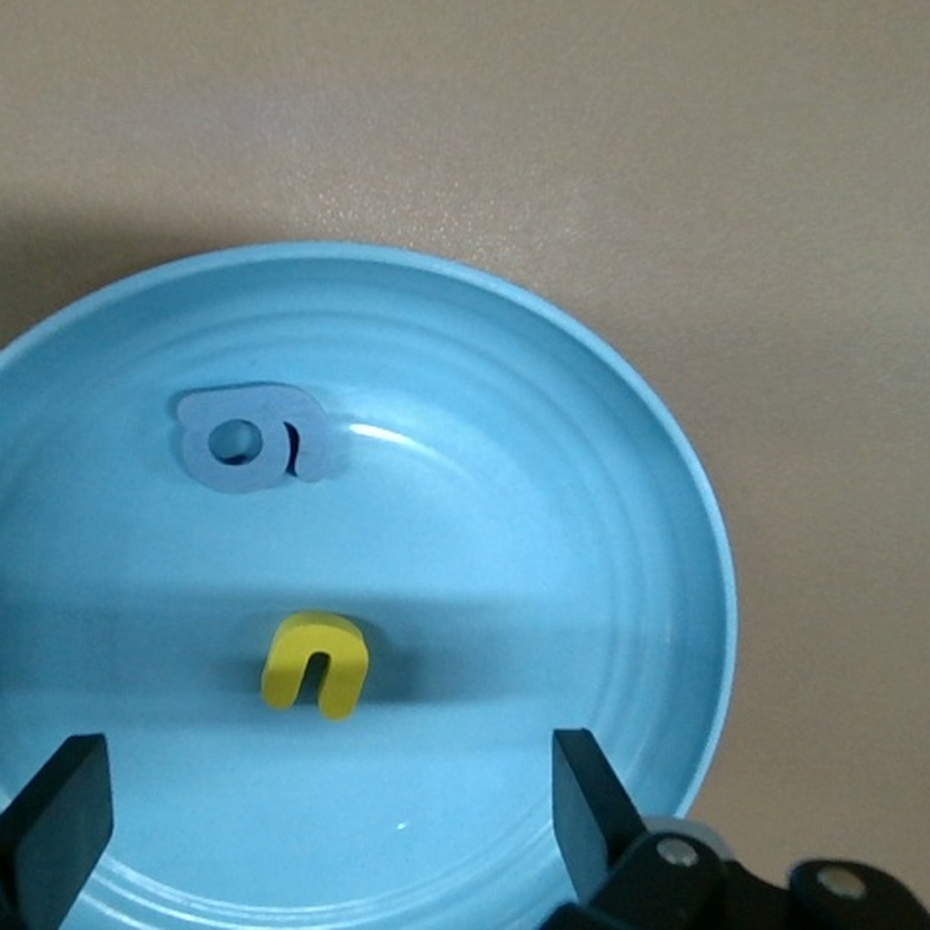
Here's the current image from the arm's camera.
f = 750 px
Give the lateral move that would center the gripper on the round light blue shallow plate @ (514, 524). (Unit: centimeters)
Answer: 4.4 cm right.
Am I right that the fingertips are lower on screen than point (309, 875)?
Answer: No.
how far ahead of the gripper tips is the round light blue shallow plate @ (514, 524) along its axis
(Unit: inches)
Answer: 1.0 in.
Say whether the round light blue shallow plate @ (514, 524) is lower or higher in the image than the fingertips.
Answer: Higher.
